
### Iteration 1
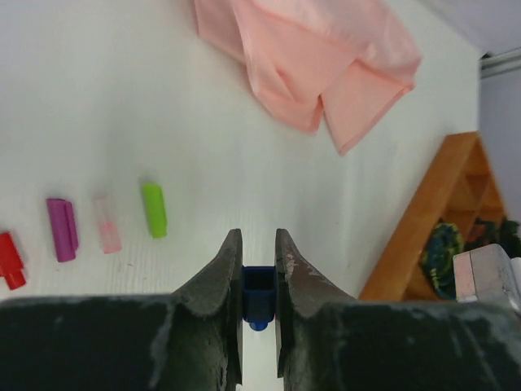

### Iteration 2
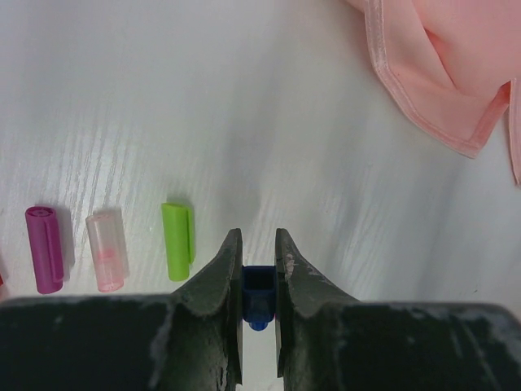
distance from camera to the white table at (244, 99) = 16.1 centimetres
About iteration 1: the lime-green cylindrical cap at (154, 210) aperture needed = 1.5 centimetres
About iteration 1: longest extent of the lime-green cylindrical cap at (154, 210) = 4.3 centimetres
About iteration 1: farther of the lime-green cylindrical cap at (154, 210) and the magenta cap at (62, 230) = The lime-green cylindrical cap
